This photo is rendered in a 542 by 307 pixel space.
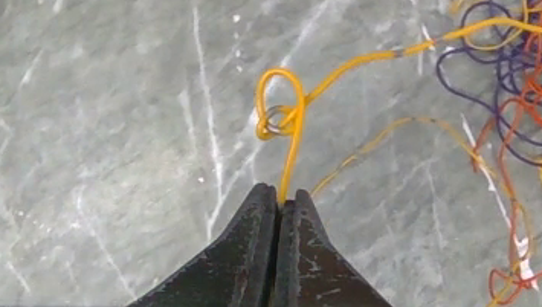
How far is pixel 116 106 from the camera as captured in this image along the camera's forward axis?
15.01 inches

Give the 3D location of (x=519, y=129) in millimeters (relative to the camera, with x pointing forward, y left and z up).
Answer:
(389, -151, 15)

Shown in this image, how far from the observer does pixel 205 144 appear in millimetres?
383

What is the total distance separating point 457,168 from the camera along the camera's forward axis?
388mm

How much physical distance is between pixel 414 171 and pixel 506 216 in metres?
0.06

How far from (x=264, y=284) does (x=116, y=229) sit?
30.2cm

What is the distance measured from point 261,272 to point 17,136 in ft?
1.04

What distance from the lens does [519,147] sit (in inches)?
15.33

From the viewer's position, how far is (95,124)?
38.1 cm

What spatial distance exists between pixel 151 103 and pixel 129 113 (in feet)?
0.05

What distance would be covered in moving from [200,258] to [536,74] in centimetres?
34.0

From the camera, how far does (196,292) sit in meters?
0.09

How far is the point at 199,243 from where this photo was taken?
1.256ft

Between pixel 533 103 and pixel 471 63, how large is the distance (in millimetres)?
45

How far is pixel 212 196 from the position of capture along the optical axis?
38.3 cm

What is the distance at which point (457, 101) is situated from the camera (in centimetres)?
38.8

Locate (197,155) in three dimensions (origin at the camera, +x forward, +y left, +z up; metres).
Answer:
(0.383, 0.041, -0.001)

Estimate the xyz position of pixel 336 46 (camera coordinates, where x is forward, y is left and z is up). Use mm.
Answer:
(386, -39, 63)
